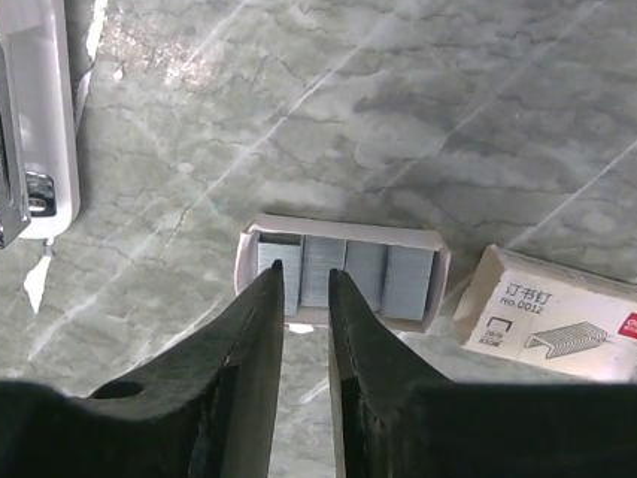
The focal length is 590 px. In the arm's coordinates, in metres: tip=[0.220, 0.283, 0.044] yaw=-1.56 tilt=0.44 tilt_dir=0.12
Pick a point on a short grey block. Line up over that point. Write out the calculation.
Short grey block: at (408, 263)
Going straight down, the gripper lands at: (310, 236)
Gap right in the image ~ 0.028 m
Gap up in the image ~ -0.006 m
Image right, in the arm's axes = (cos(yaw), sin(yaw)) = (cos(-1.56), sin(-1.56)) = (0.011, -1.000)
Image up, in the arm's axes = (-sin(yaw), cos(yaw)) = (1.000, 0.011)
Move = gap right * image right + gap up * image up = 0.028 * (0.011, -1.000) + (-0.006) * (1.000, 0.011) = (-0.006, -0.028) m
Target = tip + move = (0.220, 0.283) + (-0.006, -0.028) = (0.214, 0.255) m
Length of the move = sqrt((-0.006)**2 + (-0.028)**2) = 0.029 m
Lined up already (within 0.02 m)? 0.029 >= 0.02, so no
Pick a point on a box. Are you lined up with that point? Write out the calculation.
Box: at (540, 314)
Going straight down, the gripper lands at: (310, 236)
Gap right in the image ~ 0.067 m
Gap up in the image ~ -0.021 m
Image right, in the arm's axes = (cos(yaw), sin(yaw)) = (cos(-1.56), sin(-1.56)) = (0.011, -1.000)
Image up, in the arm's axes = (-sin(yaw), cos(yaw)) = (1.000, 0.011)
Move = gap right * image right + gap up * image up = 0.067 * (0.011, -1.000) + (-0.021) * (1.000, 0.011) = (-0.020, -0.067) m
Target = tip + move = (0.220, 0.283) + (-0.020, -0.067) = (0.200, 0.216) m
Length of the move = sqrt((-0.020)**2 + (-0.067)**2) = 0.070 m
Lined up (within 0.02 m)? 0.070 >= 0.02, so no
